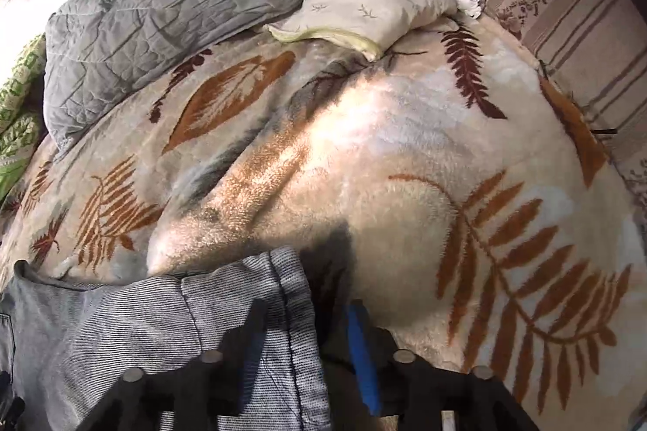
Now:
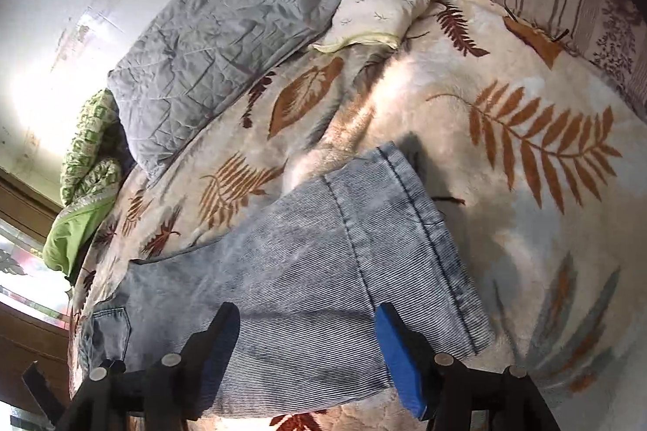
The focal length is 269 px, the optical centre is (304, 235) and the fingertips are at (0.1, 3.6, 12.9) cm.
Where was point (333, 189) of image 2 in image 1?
[190, 306]
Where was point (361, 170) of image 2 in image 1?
[238, 288]
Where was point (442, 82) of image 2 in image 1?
[426, 152]
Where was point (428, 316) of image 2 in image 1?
out of view
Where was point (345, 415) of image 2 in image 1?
out of view
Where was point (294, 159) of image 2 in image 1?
[166, 218]
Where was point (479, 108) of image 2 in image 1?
[467, 216]
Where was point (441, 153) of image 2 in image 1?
[379, 289]
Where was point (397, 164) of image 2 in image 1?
[292, 296]
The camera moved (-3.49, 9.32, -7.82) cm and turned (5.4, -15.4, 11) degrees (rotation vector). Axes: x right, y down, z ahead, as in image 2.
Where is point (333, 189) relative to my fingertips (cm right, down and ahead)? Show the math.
Match in image 1: (190, 306)
Lens distortion: small
With the camera's turn undone = (190, 306) rotated by (-5.4, 15.4, -11) degrees = (283, 341)
Shift in y = 341 − 189 = 152 px
Pixels from centre = 341 − 235 = 106 px
Depth = (focal length × move down − pixels from centre × move ahead) / shift = (269 × 9.32 − 106 × (-7.82)) / 152 = (2507.08 − (-828.92)) / 152 = 3336 / 152 = 21.9 cm
Right of the camera = (x − centre x) × depth / focal length = (333 − 304) × 21.9 / 269 = 2.4 cm
Down from the camera = (y − centre y) × depth / focal length = (189 − 235) × 21.9 / 269 = -3.7 cm
Offset = (right, down, depth) − fingertips = (2.4, -3.7, 21.9) − (0.1, 3.6, 12.9) = (2.3, -7.3, 9.0) cm
Would closing now pinch that exact spot? no
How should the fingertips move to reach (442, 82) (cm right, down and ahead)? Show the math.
Match in image 1: (426, 152)
Lens distortion: too large to triangulate
Depth by eye ≈ 20.4 cm
Right of the camera ≈ 13.3 cm
Down from the camera ≈ -14.8 cm
Offset = (right, down, depth) − fingertips = (13.3, -14.8, 20.4) − (0.1, 3.6, 12.9) = (13.2, -18.4, 7.5) cm
Would closing now pinch that exact spot? no
